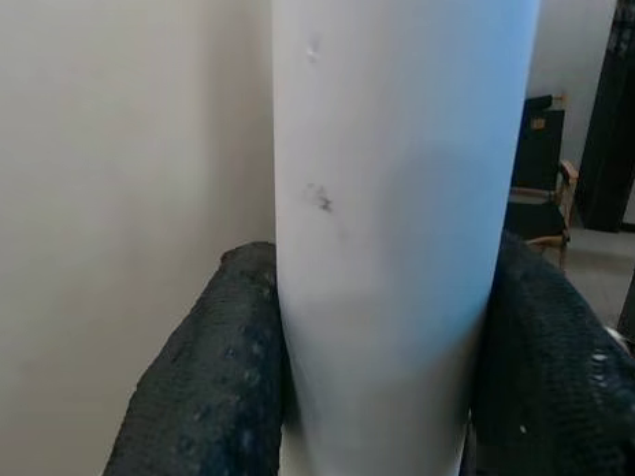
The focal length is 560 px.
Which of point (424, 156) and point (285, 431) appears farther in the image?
point (285, 431)

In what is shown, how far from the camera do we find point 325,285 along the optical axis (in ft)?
0.230

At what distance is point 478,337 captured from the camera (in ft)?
0.257

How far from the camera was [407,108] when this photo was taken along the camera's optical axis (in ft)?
0.197

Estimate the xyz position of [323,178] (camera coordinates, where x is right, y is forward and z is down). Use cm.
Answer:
(0.1, 6.5, -0.7)

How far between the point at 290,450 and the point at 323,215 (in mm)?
43

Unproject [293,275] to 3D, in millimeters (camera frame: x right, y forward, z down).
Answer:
(-3, 73, 5)

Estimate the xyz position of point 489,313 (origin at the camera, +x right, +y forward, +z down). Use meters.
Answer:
(0.024, 0.080, 0.011)

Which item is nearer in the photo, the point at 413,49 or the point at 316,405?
the point at 413,49

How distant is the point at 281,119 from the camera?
68 mm

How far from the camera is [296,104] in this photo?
6.4cm

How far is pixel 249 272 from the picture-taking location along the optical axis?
0.082 m

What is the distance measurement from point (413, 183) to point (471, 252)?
1.3 cm

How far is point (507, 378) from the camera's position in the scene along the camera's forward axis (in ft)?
0.236

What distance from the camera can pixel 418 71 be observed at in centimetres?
5.9

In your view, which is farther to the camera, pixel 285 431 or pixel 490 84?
pixel 285 431

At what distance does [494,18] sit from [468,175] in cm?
1.8

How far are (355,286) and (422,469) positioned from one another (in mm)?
34

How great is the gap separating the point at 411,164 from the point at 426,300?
18mm

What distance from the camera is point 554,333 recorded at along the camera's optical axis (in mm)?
66
